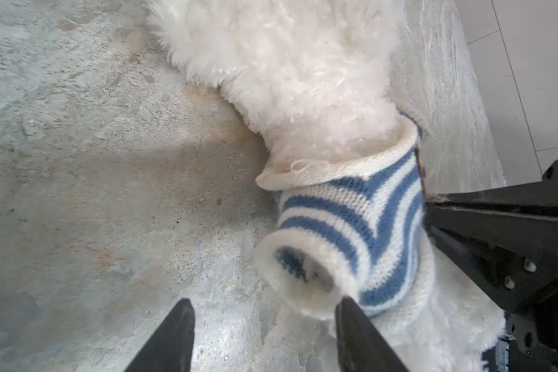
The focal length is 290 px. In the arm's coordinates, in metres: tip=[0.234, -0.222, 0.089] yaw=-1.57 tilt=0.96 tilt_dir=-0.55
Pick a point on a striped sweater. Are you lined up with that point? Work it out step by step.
Striped sweater: pixel (341, 247)
Where the gripper would land if lowered vertically: (168, 288)
Error right in the image ≈ 0.038 m
Error up in the image ≈ 0.019 m
Image right, in the arm's axes = (cos(yaw), sin(yaw)) = (cos(-1.57), sin(-1.57)) = (0.001, -1.000)
Image up, in the arm's axes = (-sin(yaw), cos(yaw)) = (1.000, 0.001)
Move = error right × image right + error up × image up = 0.038 × (0.001, -1.000) + 0.019 × (1.000, 0.001) = (0.019, -0.038) m
Goal = tip + move = (0.234, -0.222) + (0.019, -0.038) = (0.253, -0.260) m
Length of the move = √(0.019² + (-0.038)²) = 0.042 m
Lined up (within 0.02 m)? 0.042 ≥ 0.02, so no
